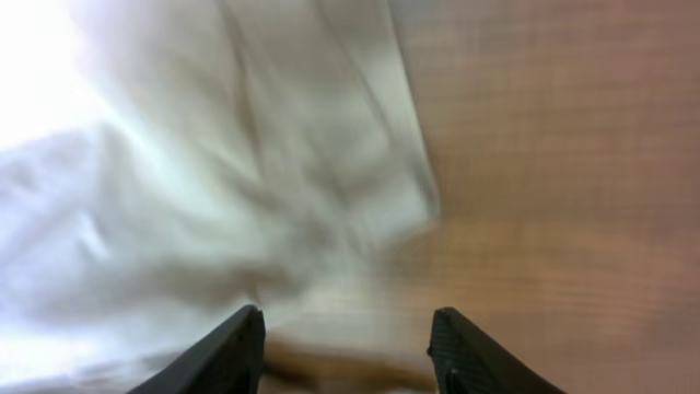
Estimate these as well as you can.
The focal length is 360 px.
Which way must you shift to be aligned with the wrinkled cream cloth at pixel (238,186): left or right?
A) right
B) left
B) left
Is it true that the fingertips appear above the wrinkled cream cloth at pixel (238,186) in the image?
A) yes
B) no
B) no
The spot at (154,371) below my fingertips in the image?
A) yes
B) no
A) yes
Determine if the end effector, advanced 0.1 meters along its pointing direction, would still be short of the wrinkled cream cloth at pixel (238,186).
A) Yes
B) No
B) No
